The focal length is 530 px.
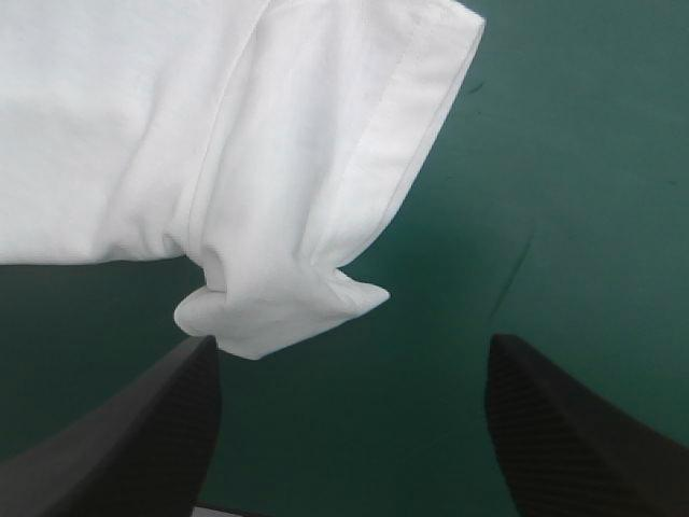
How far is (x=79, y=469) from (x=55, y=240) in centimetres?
19.3

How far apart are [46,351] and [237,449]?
0.10m

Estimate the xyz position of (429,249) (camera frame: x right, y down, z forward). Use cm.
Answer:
(3.7, 0.7, 22.9)

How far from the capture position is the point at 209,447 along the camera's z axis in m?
0.12

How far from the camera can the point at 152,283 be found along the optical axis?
9.47 inches

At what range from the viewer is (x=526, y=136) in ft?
0.72

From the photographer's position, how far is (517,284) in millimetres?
228

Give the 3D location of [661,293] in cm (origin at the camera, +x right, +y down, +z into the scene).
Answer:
(13.2, 2.5, 22.4)

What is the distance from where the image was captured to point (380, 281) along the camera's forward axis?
23.2cm

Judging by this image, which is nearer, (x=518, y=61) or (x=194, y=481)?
(x=194, y=481)

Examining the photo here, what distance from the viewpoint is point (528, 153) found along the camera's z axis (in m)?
0.22

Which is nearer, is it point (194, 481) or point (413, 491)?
point (194, 481)

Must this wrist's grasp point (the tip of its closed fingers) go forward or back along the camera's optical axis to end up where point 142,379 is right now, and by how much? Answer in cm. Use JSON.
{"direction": "back", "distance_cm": 2.5}

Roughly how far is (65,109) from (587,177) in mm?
222

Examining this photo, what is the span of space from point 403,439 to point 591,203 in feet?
0.43

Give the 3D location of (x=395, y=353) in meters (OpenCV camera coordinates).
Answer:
(0.023, 0.053, 0.236)

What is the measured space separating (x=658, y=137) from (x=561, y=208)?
46 mm

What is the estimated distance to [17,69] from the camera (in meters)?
0.23

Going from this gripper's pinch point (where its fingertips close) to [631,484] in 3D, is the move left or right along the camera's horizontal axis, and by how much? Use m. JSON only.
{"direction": "right", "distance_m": 0.034}

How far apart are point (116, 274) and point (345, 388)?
0.12m

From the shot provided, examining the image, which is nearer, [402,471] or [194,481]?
[194,481]

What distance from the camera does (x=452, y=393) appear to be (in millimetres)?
236

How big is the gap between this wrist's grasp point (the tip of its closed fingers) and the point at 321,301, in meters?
0.08

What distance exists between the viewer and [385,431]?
241mm

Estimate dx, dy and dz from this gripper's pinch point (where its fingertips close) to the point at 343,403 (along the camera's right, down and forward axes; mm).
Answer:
(-1, 44, 118)
